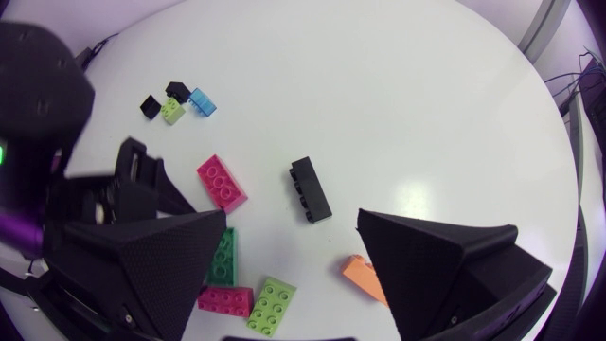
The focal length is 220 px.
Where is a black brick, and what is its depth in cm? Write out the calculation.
Pixel: (311, 190)
Endpoints: (298, 160), (321, 220)
Apparent size = sqrt((321 - 298)^2 + (220 - 160)^2) = 64 px
Actual size: about 6.2 cm
Depth = focal length * actual size / apparent size = 220 * 6.2 / 64 = 21.3 cm
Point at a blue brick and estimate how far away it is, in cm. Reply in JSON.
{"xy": [204, 101], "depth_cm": 27.2}
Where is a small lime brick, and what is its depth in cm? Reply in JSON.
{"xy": [171, 113], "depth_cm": 28.6}
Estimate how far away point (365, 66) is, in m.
0.284
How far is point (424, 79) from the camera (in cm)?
26.4
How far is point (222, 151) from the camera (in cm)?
26.8
